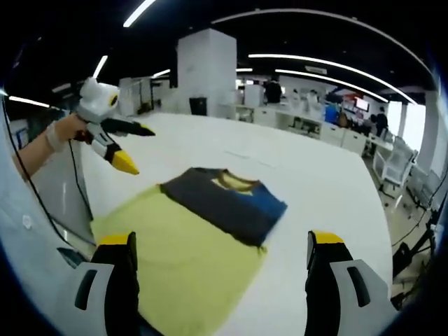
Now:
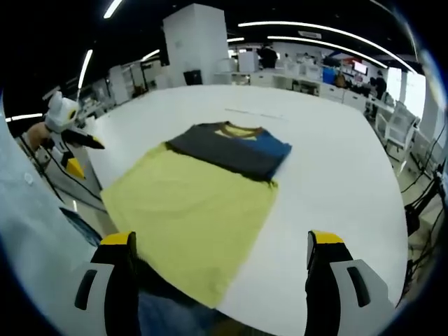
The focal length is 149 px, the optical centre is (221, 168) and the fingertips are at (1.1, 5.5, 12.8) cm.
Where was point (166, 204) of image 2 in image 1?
[154, 254]
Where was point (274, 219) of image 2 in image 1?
[258, 285]
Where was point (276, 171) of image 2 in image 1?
[268, 235]
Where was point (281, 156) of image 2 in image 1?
[275, 218]
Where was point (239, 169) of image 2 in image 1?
[230, 228]
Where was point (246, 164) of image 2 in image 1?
[238, 224]
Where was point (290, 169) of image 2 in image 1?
[282, 231]
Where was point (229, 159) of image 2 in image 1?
[221, 216]
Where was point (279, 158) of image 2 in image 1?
[273, 220]
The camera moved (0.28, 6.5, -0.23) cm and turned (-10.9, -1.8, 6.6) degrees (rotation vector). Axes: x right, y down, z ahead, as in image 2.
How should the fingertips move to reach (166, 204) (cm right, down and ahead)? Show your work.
In image 1: (154, 254)
Lens distortion: too large to triangulate
Depth by eye ≈ 26.6 cm
Right of the camera ≈ -10.5 cm
Down from the camera ≈ 6.9 cm
Offset = (right, down, depth) − fingertips = (-10.5, 6.9, 26.6) − (1.1, 5.5, 12.8) = (-11.6, 1.4, 13.8) cm
Is that point where the fingertips would close? no
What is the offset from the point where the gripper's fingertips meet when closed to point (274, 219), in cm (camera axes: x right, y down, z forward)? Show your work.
In image 1: (258, 285)
Lens distortion: too large to triangulate
Depth by eye ≈ 22.0 cm
Right of the camera ≈ 8.6 cm
Down from the camera ≈ 8.3 cm
Offset = (right, down, depth) − fingertips = (8.6, 8.3, 22.0) − (1.1, 5.5, 12.8) = (7.5, 2.8, 9.2) cm
Is that point where the fingertips would close? no
